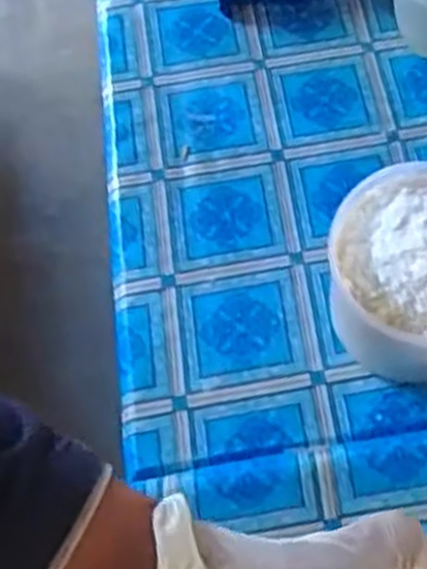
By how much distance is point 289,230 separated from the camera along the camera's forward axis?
2.112ft

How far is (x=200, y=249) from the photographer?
64.9 centimetres

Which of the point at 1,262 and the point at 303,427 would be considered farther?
the point at 1,262

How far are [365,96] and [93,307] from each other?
2.457ft

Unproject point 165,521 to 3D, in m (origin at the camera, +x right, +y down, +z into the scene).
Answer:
(-0.018, 0.094, 0.348)

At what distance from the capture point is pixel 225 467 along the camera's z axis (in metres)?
0.57

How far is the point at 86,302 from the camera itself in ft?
4.40

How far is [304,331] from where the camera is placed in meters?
0.61

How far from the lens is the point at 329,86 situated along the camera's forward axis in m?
0.69

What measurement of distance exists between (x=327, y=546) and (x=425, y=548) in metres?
0.05

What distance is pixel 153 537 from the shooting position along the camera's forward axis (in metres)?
0.34

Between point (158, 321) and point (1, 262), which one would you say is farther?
point (1, 262)

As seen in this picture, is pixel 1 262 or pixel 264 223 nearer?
pixel 264 223

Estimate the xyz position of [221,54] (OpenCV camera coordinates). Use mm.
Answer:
(6, -206, 718)

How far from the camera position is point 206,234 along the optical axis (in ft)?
2.13

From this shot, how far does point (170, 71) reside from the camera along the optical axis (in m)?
0.71

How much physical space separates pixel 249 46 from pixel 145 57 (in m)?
0.09

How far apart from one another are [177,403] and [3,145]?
107.7cm

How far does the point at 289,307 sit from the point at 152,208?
13.8 centimetres

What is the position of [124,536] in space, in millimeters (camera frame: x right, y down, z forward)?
(-35, 100, 351)

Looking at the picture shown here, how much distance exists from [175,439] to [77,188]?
39.66 inches
